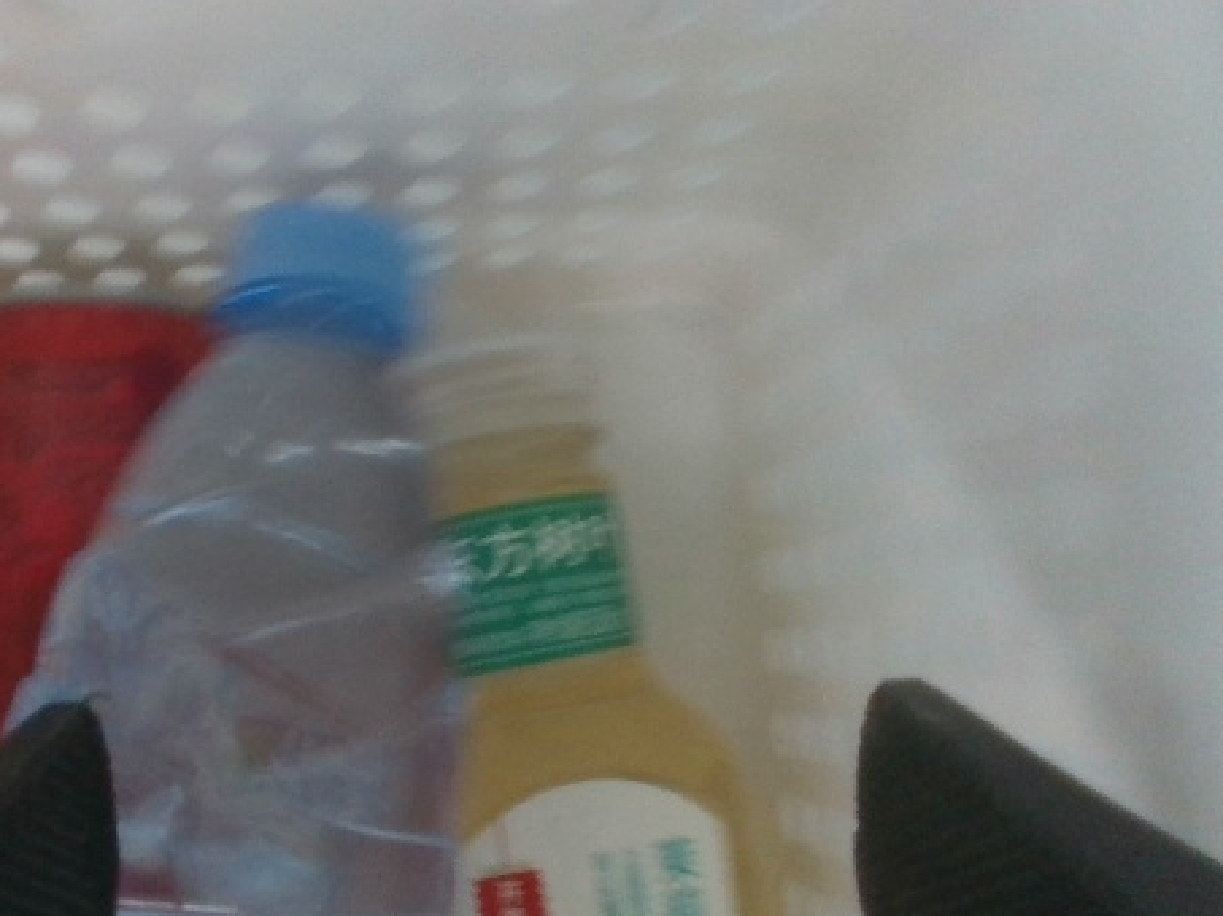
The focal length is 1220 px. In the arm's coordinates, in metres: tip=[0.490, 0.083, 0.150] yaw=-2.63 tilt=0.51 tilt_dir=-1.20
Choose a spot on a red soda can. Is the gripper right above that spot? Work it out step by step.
Red soda can: pixel (25, 530)
Where the gripper would land: (444, 741)
Offset right in the image ≈ -0.070 m
Offset up in the image ≈ 0.036 m
Image right, in the arm's axes = (cos(yaw), sin(yaw)) = (cos(-2.63), sin(-2.63)) = (-0.872, -0.490)
Image up, in the arm's axes = (-sin(yaw), cos(yaw)) = (0.490, -0.872)
Move = offset right × image right + offset up × image up = -0.070 × (-0.872, -0.490) + 0.036 × (0.490, -0.872) = (0.079, 0.003) m
Goal = tip + move = (0.490, 0.083) + (0.079, 0.003) = (0.569, 0.086) m
Distance to move = √(0.079² + 0.003²) = 0.079 m
Lined up (within 0.02 m)? 0.079 ≥ 0.02, so no
